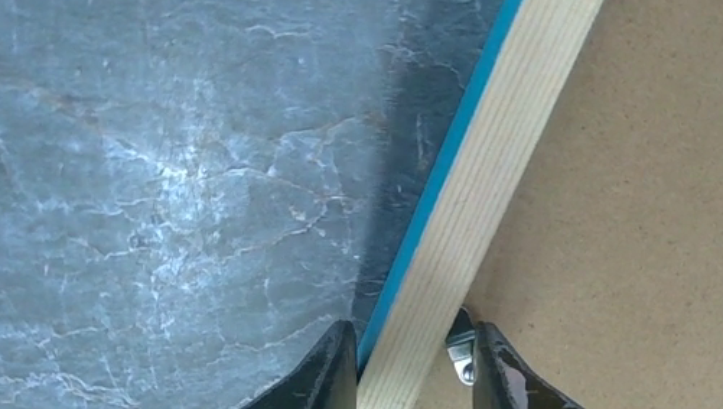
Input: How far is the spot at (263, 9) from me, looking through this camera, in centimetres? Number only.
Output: 13.9
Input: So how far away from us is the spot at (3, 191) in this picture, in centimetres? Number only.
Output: 15.2
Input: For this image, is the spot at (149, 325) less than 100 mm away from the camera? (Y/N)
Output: N
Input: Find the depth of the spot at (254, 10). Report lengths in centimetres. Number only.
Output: 13.9
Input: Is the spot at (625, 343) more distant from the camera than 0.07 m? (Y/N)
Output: Y
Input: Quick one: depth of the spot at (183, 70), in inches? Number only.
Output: 5.6
